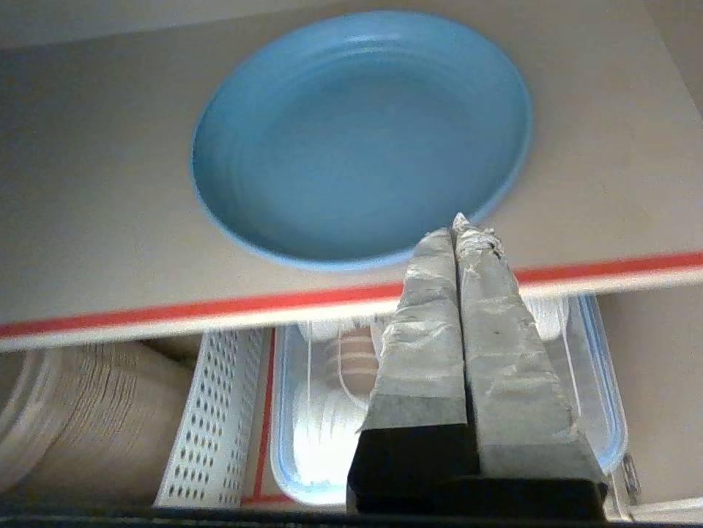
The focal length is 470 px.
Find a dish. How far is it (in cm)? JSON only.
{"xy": [363, 136], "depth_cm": 30.6}
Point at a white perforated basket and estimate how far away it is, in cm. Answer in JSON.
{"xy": [211, 419], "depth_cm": 51.4}
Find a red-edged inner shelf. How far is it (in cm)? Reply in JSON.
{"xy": [641, 213], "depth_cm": 25.3}
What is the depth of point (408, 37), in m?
0.331
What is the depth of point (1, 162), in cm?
32.7
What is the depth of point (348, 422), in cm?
41.0
